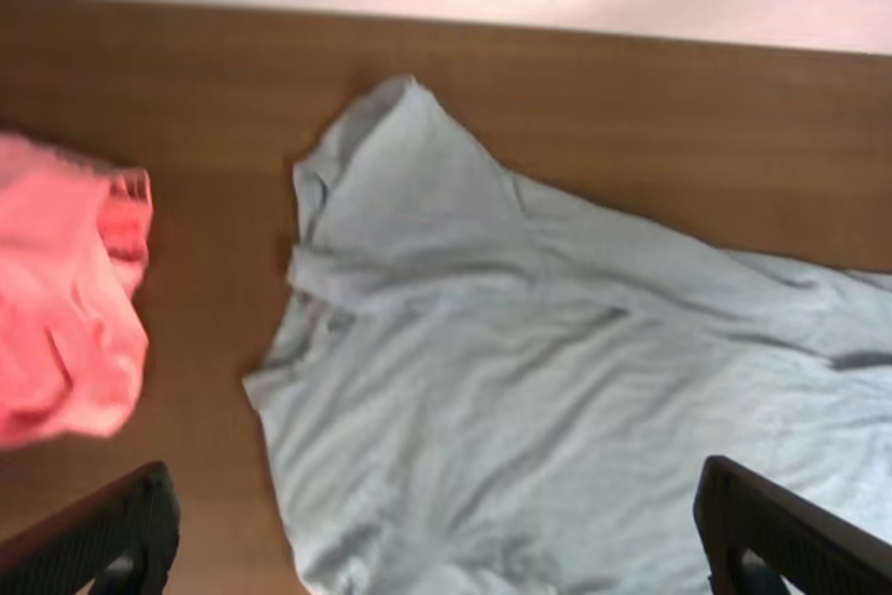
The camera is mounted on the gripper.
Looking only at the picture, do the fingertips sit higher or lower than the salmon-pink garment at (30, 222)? lower
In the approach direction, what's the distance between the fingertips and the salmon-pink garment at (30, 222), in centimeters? approximately 28.2 centimetres
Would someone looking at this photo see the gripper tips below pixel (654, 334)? yes
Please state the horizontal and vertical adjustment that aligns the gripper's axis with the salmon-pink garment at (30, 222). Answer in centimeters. left: 28.4 centimetres; down: 4.2 centimetres
